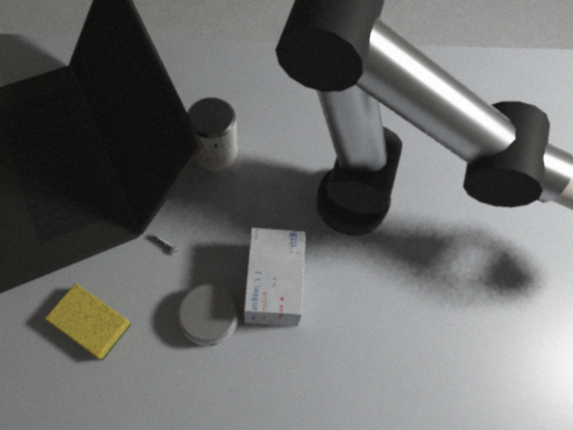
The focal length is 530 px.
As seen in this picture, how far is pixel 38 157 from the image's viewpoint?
2.841 feet

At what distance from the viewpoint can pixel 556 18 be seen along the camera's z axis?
200.9cm

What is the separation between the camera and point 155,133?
754mm

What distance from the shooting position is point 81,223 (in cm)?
82.5

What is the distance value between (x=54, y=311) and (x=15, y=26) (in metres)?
1.474

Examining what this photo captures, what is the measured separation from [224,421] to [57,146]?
511 millimetres

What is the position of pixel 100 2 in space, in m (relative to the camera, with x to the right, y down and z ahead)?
(-0.290, -0.330, 0.835)

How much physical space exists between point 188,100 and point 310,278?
386 mm

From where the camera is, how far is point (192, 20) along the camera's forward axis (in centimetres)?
190.1

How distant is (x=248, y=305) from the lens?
72.4 centimetres

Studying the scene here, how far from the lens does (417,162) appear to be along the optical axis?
91.8cm

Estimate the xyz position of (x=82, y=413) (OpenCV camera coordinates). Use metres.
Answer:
(-0.277, 0.270, 0.728)

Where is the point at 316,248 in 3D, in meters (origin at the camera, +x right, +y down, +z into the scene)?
(0.048, 0.053, 0.844)

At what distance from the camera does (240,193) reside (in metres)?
0.875

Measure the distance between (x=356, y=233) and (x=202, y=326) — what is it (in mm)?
278

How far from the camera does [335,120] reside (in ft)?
2.071

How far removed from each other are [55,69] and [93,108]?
12.4cm

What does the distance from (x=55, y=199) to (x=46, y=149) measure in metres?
0.093
